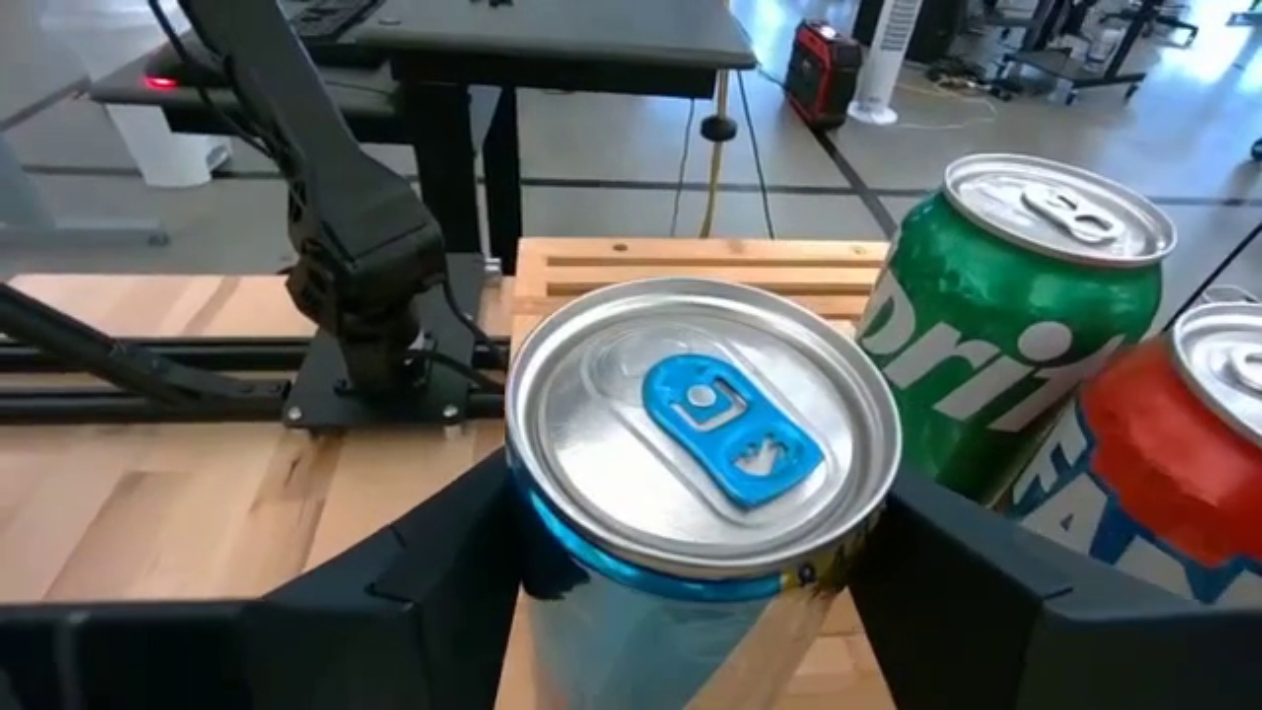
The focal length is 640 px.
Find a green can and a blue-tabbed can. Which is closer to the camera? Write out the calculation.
Green can: pixel (1014, 316), depth ≈ 15.0 cm
Blue-tabbed can: pixel (706, 444), depth ≈ 8.0 cm
Depths: 8.0 < 15.0
Closer: blue-tabbed can
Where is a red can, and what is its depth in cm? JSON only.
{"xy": [1184, 464], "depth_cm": 11.0}
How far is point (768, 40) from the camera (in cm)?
394.2
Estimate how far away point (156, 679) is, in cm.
3.6
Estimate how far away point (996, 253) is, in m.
0.151
